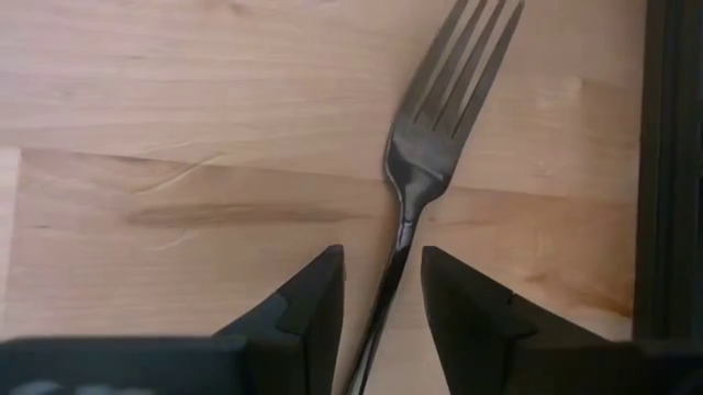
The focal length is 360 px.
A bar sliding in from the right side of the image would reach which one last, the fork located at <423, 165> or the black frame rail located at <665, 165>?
the fork
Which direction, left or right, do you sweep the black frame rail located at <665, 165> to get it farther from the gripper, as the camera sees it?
right
